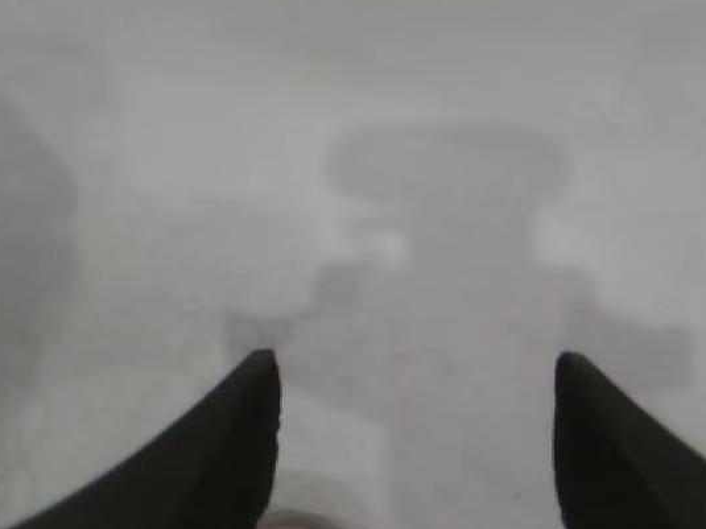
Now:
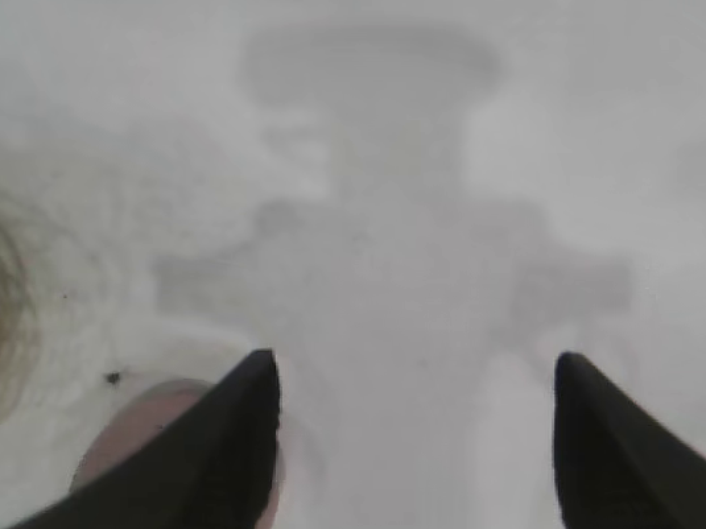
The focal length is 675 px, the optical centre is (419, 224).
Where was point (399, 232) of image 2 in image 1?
[490, 365]
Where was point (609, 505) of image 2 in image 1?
on the gripper
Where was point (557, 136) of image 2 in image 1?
[642, 269]
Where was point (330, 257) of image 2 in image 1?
[425, 390]
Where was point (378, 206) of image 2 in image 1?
[469, 339]
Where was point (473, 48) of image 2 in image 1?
[555, 189]
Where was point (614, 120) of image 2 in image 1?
[698, 252]
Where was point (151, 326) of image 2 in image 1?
hidden
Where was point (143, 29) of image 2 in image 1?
[259, 185]
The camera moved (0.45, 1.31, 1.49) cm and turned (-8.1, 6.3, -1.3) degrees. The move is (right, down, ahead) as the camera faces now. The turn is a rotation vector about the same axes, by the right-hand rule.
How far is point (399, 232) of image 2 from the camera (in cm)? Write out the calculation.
Same point in image 1: (490, 365)
Lens distortion: small
With the camera's turn undone = (490, 365) rotated by (8.1, -6.3, 1.3) degrees = (413, 268)
Parallax in y = 268 - 232 = 36 px
Pixels from centre = 268 - 224 = 44 px
Depth = (focal length * move down - pixels from centre * move ahead) / parallax = (675 * 1.31 - 44 * 1.49) / 36 = (884.25 - 65.56) / 36 = 818.69 / 36 = 22.7 cm
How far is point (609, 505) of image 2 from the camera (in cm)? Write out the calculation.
Same point in image 1: it moves with the camera, so can't triangulate
Estimated depth ~ 9.3 cm
